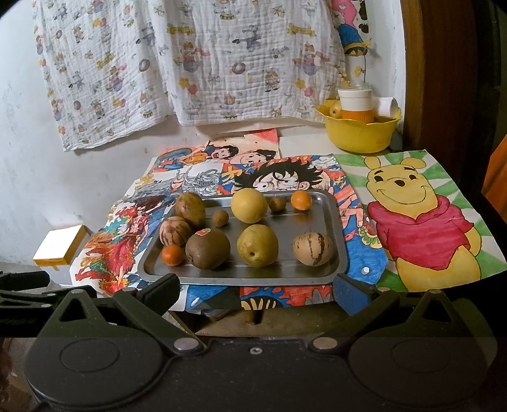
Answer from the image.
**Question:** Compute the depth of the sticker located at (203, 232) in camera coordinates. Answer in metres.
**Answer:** 0.317 metres

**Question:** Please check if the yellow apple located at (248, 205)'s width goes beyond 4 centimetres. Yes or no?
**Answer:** Yes

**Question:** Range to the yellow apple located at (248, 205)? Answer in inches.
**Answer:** 14.4 inches

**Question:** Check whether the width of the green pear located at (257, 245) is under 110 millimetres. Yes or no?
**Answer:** Yes

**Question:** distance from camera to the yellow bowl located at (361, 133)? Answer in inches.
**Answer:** 17.8 inches

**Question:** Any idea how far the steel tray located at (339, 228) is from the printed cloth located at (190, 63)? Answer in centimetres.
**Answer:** 52.4 centimetres

